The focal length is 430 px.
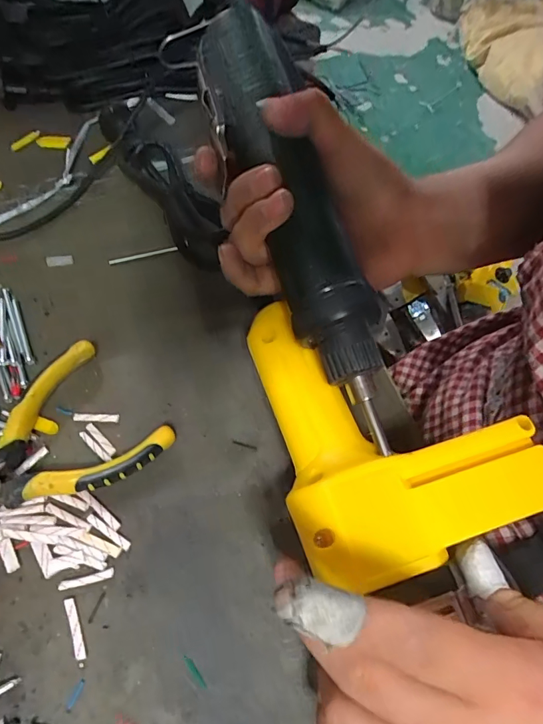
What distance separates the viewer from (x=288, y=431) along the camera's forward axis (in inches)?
8.44

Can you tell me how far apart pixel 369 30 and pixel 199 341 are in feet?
8.145

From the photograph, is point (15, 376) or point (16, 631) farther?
point (15, 376)

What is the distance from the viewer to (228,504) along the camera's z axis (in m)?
0.230

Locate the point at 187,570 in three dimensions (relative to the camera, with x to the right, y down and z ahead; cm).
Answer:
(-4.4, 10.9, 21.1)

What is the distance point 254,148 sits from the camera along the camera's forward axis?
22.5 centimetres

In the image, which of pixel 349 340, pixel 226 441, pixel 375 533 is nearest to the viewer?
pixel 375 533

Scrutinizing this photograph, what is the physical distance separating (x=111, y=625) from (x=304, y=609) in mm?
130

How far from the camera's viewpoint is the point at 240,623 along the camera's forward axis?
0.199 meters

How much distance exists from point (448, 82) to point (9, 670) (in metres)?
2.152

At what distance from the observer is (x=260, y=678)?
0.186m

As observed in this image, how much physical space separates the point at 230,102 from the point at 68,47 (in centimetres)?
30.7

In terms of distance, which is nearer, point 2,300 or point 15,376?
point 15,376

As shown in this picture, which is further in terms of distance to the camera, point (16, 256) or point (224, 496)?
point (16, 256)

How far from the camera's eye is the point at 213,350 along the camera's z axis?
28.8 centimetres

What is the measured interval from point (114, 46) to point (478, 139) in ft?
5.428

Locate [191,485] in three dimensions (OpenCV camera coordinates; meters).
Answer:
(-0.046, 0.071, 0.235)

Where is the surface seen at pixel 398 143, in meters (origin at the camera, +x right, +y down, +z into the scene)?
(0.457, -0.793, 1.687)

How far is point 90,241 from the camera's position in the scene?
346 millimetres

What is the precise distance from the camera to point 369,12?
2.132 metres

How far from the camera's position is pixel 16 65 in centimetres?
42.0

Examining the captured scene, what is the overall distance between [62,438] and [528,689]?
0.803 ft

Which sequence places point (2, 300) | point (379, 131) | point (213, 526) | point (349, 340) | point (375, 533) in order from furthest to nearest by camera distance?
point (379, 131) → point (2, 300) → point (213, 526) → point (349, 340) → point (375, 533)
